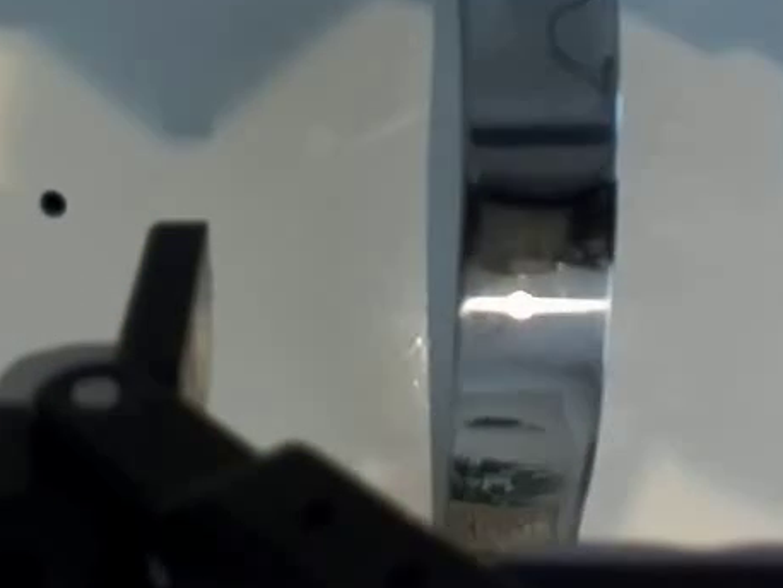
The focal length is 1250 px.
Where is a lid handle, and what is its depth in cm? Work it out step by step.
Pixel: (535, 62)
Edges: (458, 105), (615, 107)
Size in pixels = sqrt((615 - 458)^2 + (107 - 105)^2) = 157 px
True size ≈ 2.1 cm
Depth = focal length * true size / size in pixels = 1250 * 2.1 / 157 = 16.7 cm
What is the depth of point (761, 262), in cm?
20.2
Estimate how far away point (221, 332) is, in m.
0.21
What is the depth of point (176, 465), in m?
0.10
